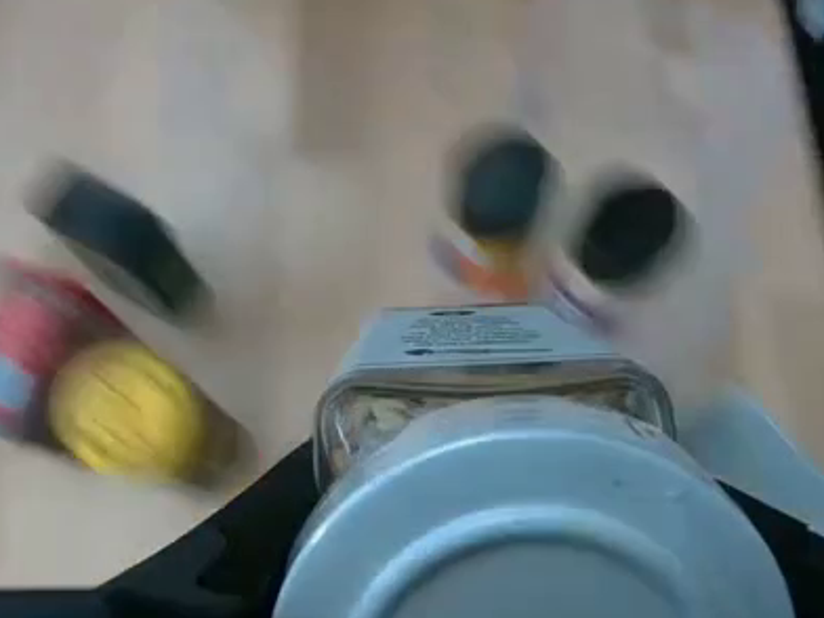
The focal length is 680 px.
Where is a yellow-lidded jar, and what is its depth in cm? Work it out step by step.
Pixel: (137, 423)
Edges: (102, 472), (178, 371)
Apparent span = √((178 - 102)² + (472 - 371)²) = 126 px
Real span ≈ 4.7 cm
Depth = focal length · real span / apparent span = 680 · 4.7 / 126 = 25.4 cm
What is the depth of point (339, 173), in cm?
41.7
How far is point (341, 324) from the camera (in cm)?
38.8
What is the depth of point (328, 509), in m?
0.064
